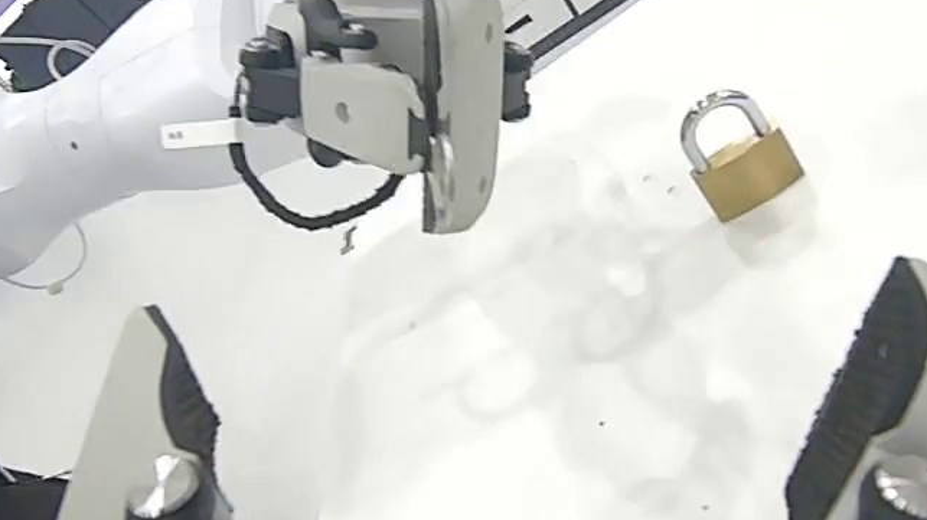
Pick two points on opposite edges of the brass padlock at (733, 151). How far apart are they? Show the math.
Physical size ≈ 4.3 cm
Edges: (692, 176), (775, 127)
Apparent size = √((775 − 692)² + (176 − 127)²) = 96 px
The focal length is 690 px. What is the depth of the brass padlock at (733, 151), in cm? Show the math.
Distance = focal length × physical size / apparent size = 690 × 4.3 / 96 = 30.9 cm
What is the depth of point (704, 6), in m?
0.488
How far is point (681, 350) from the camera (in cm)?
30.8
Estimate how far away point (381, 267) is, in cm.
54.2
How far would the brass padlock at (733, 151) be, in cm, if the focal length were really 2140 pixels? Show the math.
Distance = focal length × physical size / apparent size = 2140 × 4.3 / 96 = 95.9 cm
